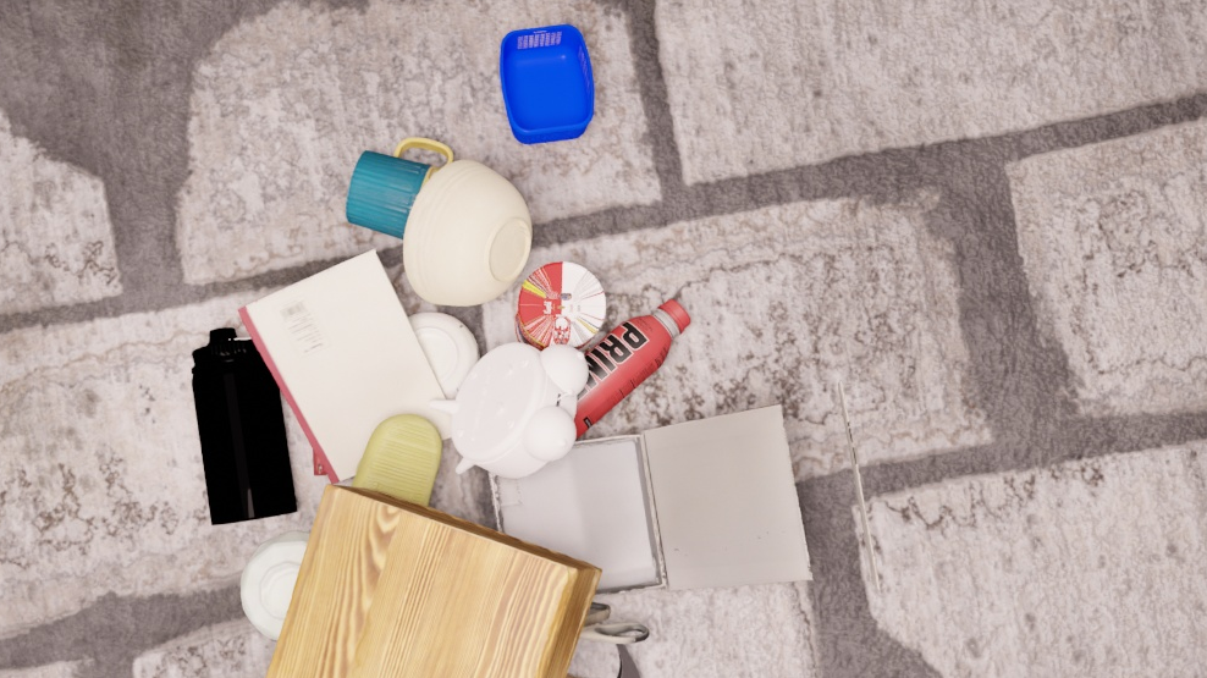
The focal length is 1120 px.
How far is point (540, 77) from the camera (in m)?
1.164
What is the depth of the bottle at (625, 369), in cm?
116.4
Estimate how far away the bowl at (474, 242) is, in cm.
112.1
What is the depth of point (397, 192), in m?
1.132
